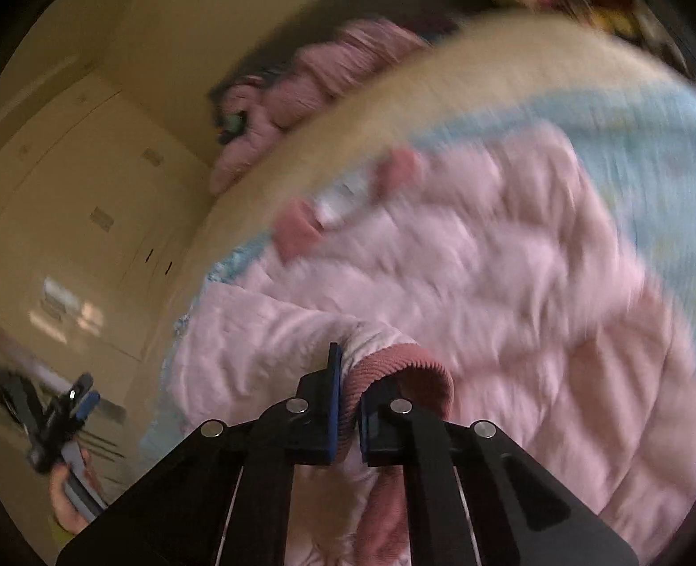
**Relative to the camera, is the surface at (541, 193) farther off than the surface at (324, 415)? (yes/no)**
Yes

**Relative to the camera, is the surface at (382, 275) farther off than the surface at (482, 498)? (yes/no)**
Yes

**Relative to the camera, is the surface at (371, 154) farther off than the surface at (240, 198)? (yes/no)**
No

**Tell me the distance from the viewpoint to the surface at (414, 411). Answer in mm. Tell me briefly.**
77 mm, roughly.

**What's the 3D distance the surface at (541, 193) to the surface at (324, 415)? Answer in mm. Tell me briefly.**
Around 211 mm, point to point.

